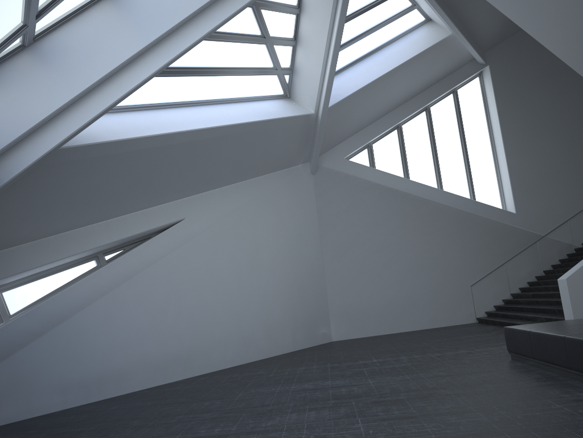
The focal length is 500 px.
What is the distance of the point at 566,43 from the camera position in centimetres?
1168

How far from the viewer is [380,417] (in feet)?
19.2

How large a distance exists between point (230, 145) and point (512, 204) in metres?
11.6

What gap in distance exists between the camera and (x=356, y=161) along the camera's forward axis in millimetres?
18312

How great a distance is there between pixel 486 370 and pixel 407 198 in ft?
33.8

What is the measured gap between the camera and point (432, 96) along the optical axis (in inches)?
740

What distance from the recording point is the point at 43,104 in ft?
25.7

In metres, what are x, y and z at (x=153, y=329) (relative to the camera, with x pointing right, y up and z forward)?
(-2.92, -2.33, 10.66)

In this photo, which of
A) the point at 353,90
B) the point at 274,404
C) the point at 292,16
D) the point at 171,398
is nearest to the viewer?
the point at 274,404

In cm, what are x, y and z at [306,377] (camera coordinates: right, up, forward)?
(28, -295, 944)

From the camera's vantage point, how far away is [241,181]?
14.2 m

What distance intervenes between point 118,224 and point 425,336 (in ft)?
30.1

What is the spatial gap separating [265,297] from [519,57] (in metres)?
14.3

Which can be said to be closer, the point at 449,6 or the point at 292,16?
the point at 292,16

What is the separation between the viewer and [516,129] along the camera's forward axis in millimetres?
19320

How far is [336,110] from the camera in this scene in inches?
637

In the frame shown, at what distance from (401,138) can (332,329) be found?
750 centimetres

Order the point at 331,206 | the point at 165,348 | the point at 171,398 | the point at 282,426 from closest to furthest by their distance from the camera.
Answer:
the point at 282,426
the point at 171,398
the point at 165,348
the point at 331,206

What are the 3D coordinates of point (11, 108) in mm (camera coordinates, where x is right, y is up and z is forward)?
(-4236, 1664, 7628)

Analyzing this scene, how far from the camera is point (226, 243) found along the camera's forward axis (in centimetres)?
1303

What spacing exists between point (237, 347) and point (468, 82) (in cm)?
1400

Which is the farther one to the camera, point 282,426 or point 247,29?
point 247,29

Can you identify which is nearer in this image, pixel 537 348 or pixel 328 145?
pixel 537 348
